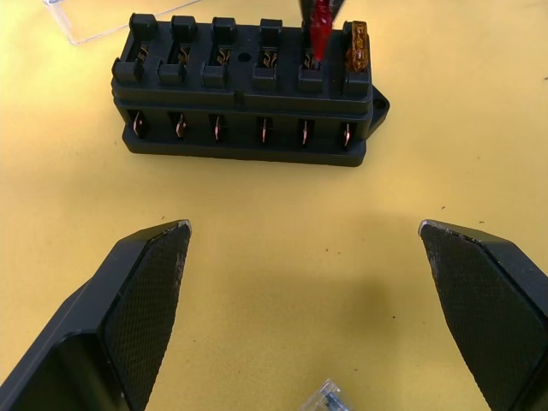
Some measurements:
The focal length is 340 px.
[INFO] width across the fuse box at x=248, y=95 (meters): 0.047
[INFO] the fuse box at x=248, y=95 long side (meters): 0.096
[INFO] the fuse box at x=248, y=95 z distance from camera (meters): 0.107
